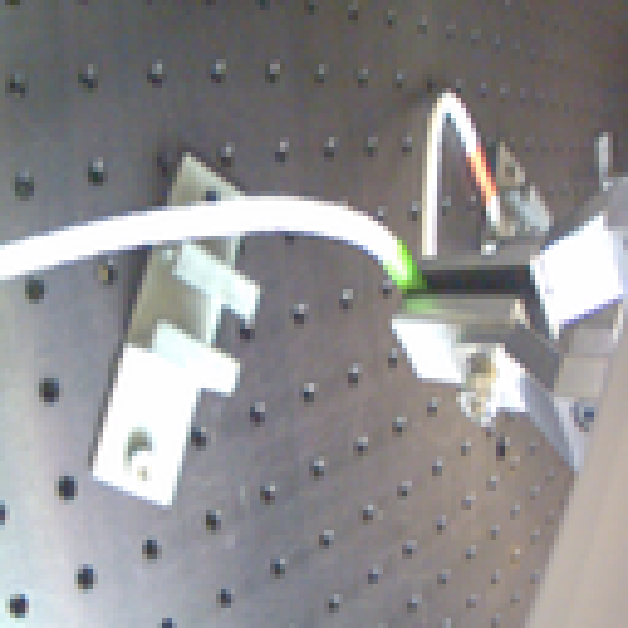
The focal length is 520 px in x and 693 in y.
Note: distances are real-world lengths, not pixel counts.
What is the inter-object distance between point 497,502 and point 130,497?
221mm

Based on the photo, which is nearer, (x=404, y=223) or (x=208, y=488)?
(x=208, y=488)

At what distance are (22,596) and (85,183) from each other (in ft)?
0.342

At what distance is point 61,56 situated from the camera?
0.150 meters

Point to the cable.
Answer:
[223, 223]

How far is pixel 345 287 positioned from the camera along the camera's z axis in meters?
0.222

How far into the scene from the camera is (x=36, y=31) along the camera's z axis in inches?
5.70

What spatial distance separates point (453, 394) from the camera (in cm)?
26.7

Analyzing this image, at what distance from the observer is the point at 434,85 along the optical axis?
0.259 metres

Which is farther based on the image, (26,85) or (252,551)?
(252,551)

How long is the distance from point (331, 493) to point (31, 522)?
0.397 feet

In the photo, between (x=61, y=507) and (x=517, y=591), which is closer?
(x=61, y=507)

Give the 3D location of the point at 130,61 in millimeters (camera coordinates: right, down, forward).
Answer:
(-62, -66, 164)

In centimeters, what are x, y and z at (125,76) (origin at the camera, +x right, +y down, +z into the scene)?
(-6.3, -6.2, 16.3)

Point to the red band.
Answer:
[483, 174]

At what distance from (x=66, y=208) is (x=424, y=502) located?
0.637 ft

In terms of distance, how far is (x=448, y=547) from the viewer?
26.7cm

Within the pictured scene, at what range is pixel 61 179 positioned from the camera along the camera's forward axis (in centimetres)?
15.2

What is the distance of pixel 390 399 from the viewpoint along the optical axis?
9.36 inches
